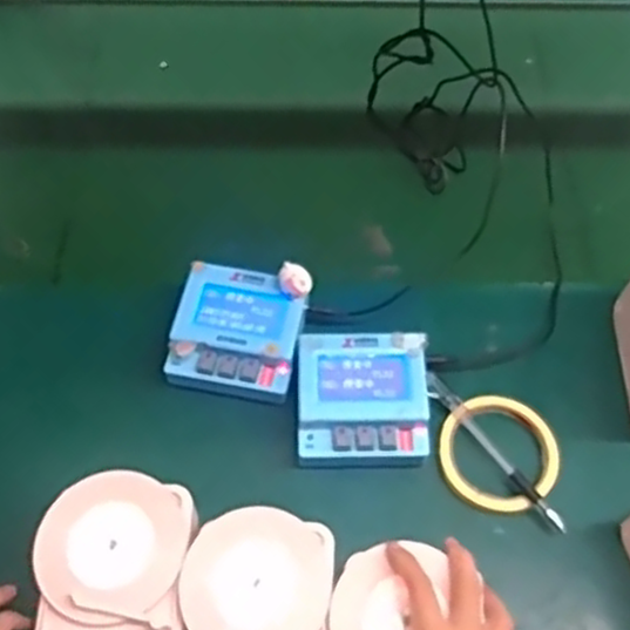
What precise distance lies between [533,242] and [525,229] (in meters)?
0.014

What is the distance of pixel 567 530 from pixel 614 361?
0.520ft

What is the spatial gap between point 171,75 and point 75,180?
0.542ft

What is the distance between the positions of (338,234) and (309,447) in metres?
0.268

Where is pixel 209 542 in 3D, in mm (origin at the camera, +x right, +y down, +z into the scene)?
(-73, 158, 576)

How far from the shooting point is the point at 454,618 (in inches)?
21.21

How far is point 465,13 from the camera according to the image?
2.815 feet

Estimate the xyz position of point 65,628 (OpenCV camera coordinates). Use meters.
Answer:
(-0.164, 0.206, 0.549)

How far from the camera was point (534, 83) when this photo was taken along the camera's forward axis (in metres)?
0.919

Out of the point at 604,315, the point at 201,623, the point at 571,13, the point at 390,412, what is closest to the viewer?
the point at 201,623

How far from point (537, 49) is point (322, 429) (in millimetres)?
553

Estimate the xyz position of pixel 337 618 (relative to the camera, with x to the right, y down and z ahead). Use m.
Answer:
(0.015, 0.202, 0.553)

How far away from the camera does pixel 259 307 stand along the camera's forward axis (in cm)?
67.2

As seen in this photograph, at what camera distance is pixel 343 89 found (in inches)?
36.14

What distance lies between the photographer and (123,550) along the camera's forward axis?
570 millimetres

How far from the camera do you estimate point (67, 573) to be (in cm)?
56.1

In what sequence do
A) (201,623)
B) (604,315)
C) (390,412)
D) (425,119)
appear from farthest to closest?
(425,119), (604,315), (390,412), (201,623)

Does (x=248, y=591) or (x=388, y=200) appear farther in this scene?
(x=388, y=200)

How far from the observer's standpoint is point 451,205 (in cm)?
80.0

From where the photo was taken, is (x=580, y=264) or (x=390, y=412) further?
(x=580, y=264)

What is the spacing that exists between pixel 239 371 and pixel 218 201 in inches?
9.70

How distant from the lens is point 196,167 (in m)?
0.836
